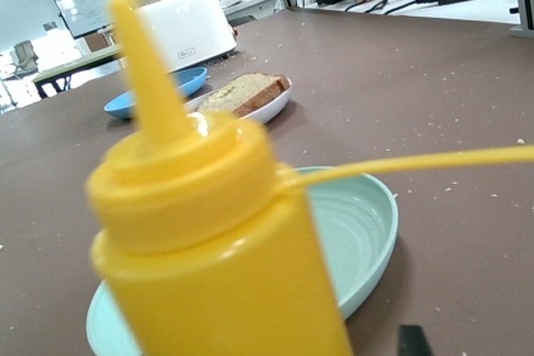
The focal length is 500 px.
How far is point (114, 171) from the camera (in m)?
0.09
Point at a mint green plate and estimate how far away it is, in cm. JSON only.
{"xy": [356, 215], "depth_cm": 33.2}
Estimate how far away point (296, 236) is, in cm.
9.6
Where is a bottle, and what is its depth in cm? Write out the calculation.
Location: (205, 253)
Edges: (99, 275), (310, 215)
Size in pixels = sqrt((310 - 99)^2 + (275 - 215)^2) = 219 px
Physical size ≈ 4.1 cm
Depth = focal length * physical size / size in pixels = 500 * 4.1 / 219 = 9.4 cm
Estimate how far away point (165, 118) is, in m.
0.09
